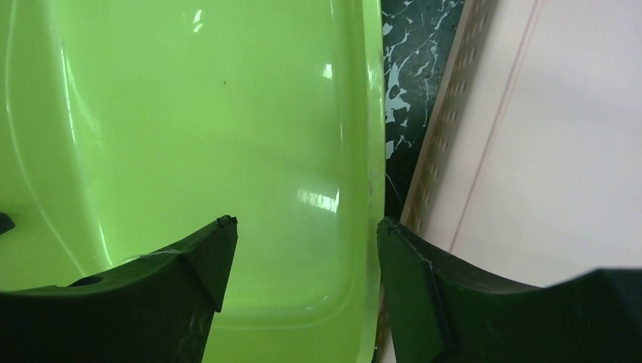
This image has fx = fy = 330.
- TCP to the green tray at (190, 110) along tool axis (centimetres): 12.6
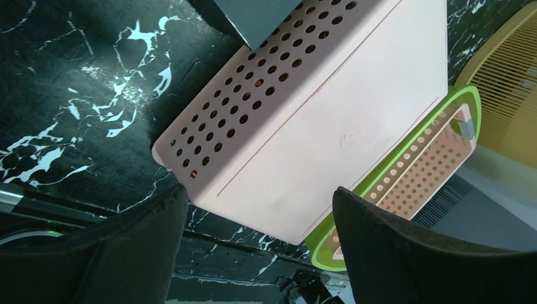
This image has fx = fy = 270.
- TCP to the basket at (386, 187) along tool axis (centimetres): 14.1
